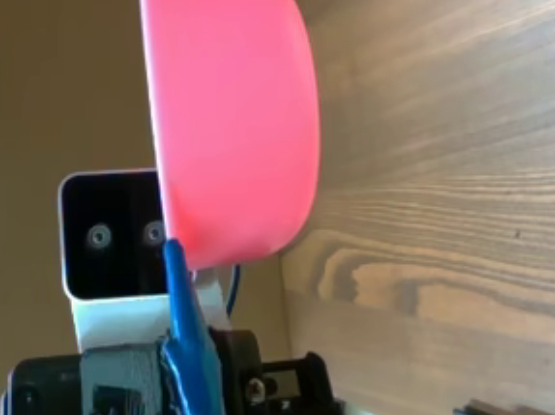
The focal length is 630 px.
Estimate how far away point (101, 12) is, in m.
0.94
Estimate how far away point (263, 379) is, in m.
0.18
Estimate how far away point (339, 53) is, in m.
0.79
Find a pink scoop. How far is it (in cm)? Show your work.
Location: (227, 49)
Edge pixels: (151, 114), (315, 97)
Size in pixels = sqrt((315 - 151)^2 + (114 - 97)^2) = 165 px
Actual size ≈ 3.5 cm
Depth = focal length * actual size / size in pixels = 630 * 3.5 / 165 = 13.4 cm
